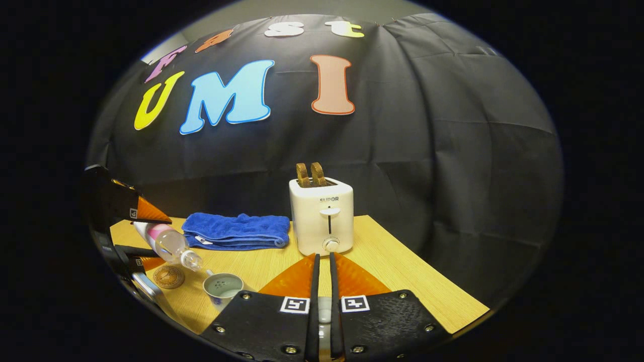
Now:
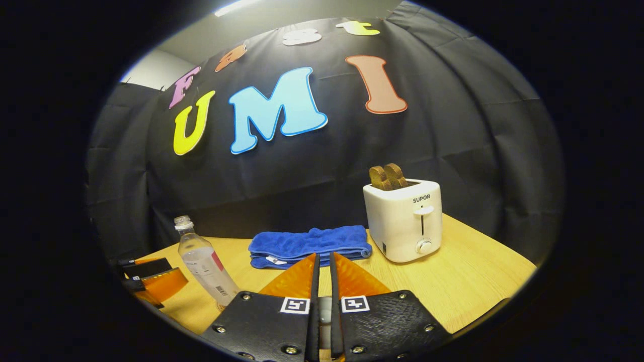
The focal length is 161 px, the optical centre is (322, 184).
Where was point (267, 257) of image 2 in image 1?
[196, 237]
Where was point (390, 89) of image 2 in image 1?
[343, 91]
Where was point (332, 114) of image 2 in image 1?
[276, 108]
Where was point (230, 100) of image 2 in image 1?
[193, 83]
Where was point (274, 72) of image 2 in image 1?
[241, 61]
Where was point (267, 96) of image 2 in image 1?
[225, 83]
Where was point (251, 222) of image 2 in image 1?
[186, 202]
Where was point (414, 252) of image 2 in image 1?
[322, 248]
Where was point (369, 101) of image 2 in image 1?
[316, 100]
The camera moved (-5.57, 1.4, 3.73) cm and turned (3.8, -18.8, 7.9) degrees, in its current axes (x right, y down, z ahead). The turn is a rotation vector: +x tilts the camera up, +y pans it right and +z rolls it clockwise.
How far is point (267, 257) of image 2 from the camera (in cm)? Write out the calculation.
In image 1: (196, 237)
Lens distortion: too large to triangulate
Estimated depth ≈ 35.2 cm
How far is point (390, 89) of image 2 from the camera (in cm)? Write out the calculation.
In image 1: (343, 91)
Lens distortion: too large to triangulate
Estimated depth ≈ 45.1 cm
